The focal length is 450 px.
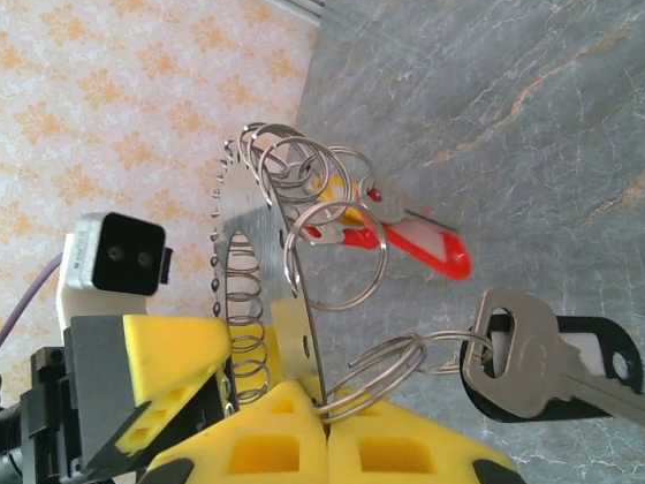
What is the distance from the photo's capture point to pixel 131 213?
683 mm

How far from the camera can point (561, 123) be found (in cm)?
27.7

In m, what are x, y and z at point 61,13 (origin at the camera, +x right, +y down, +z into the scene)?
(-0.363, -0.318, 0.626)

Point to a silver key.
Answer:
(523, 353)

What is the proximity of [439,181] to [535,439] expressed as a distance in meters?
0.203

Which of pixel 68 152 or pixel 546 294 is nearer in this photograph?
pixel 546 294

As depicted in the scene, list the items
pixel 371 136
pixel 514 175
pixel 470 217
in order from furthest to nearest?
pixel 371 136 > pixel 470 217 > pixel 514 175

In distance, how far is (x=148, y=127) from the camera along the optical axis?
68.5 cm

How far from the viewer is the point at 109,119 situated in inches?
26.02

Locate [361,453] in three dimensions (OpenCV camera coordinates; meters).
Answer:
(0.006, 0.032, 0.068)

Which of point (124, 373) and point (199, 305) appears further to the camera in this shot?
point (199, 305)

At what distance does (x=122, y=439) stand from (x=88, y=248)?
11.0 cm

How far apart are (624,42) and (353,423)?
28.4 cm

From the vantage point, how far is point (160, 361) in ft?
0.541

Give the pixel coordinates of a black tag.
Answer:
[586, 353]

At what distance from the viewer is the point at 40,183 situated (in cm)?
62.8

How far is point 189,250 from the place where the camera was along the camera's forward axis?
0.725 metres

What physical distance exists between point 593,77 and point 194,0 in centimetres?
63.2

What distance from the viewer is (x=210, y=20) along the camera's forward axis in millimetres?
714
